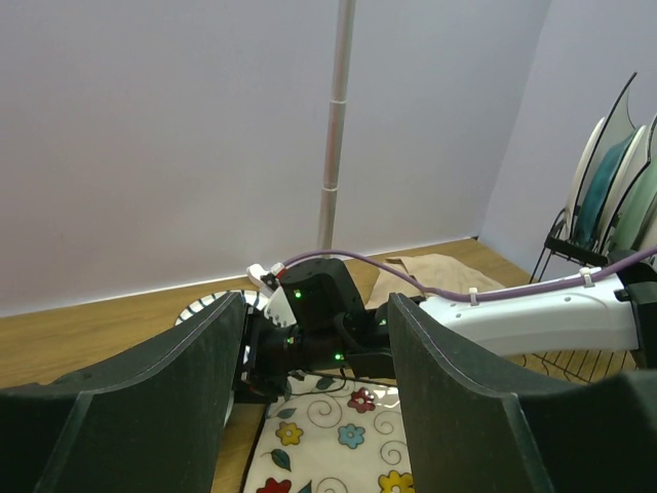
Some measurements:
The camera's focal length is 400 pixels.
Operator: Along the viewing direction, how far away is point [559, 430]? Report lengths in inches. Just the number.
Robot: 1.7
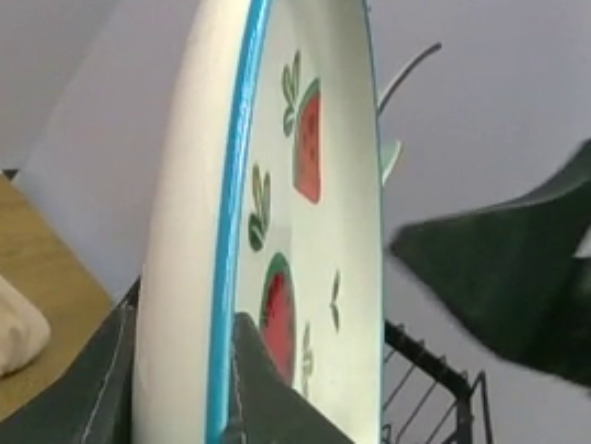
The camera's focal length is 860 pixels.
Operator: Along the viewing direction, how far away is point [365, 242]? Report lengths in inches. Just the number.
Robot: 10.9
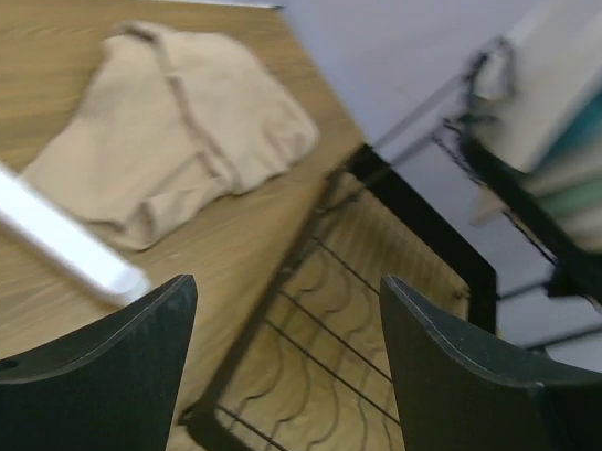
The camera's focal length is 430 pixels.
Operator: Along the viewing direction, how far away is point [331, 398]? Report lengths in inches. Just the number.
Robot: 15.9
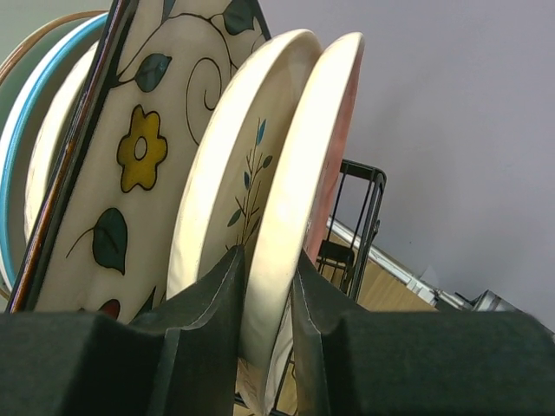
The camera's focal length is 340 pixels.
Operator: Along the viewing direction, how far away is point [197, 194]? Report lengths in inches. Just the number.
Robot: 4.5
